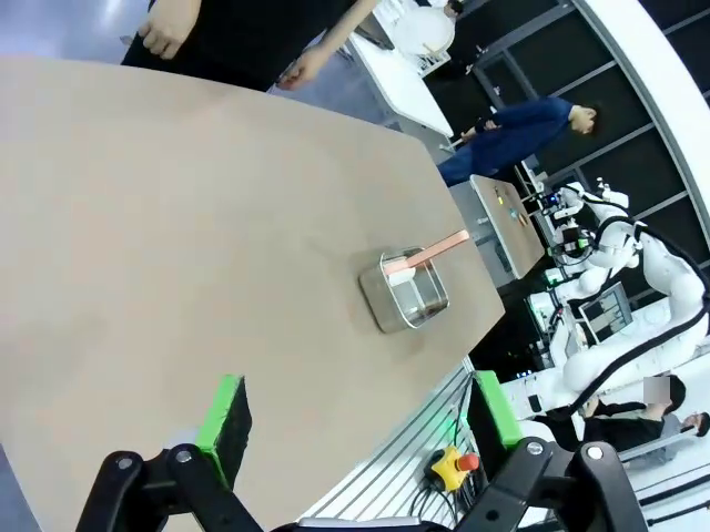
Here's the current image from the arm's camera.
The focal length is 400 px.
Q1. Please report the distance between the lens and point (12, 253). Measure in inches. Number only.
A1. 10.2

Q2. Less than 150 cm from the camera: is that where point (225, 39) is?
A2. Yep

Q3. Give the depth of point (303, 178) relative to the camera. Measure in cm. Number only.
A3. 63.5

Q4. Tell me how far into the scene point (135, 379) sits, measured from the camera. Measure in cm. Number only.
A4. 31.5

